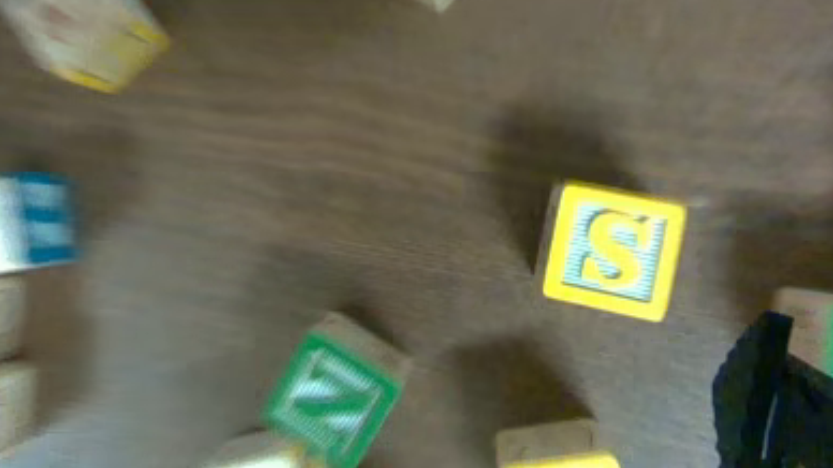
[request] What's the camera depth reading for the yellow cube at 612,230 in inches? Format: JSON
[reply] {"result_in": 7.1}
[request] Width of the yellow cube at 612,230 please. Use inches. Format: JSON
[reply] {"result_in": 1.3}
